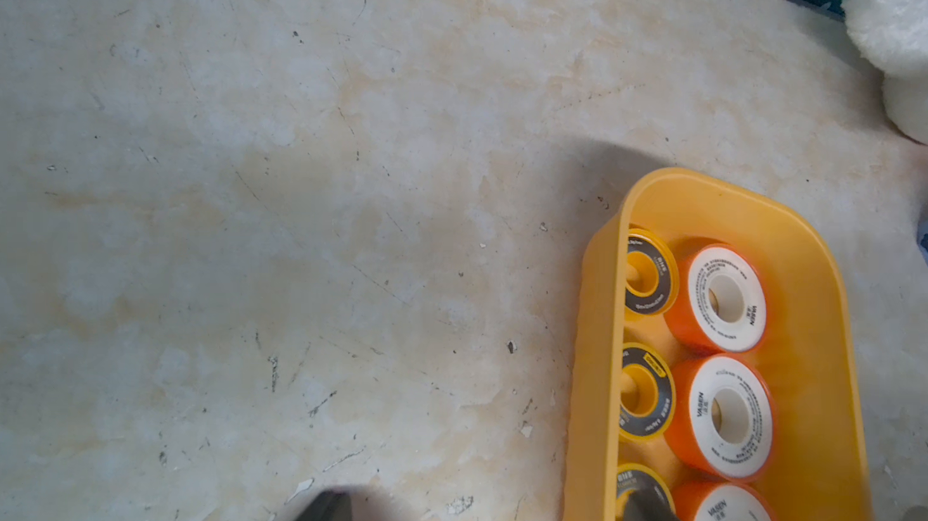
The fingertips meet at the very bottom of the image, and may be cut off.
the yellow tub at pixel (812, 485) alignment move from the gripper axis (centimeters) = 18.1 right / 12.6 down
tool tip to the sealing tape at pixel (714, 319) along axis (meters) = 0.165
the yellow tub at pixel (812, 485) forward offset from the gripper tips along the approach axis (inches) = 4.0
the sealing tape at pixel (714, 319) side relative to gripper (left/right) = right
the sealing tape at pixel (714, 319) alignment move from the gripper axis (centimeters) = 13.8 right / 6.1 down
